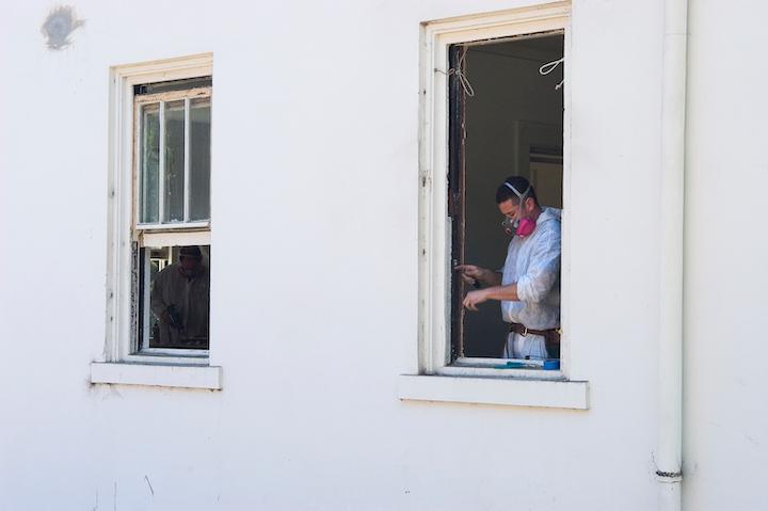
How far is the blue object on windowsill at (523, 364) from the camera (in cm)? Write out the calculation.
Edges: (495, 366), (559, 366)
Real span ~ 33.0 cm
Span in the image = 559 - 495 = 64 px
Focal length ~ 2640 px
Distance from the camera = focal length * real span / span in the image = 2640 * 33.0 / 64 = 1361.2 cm
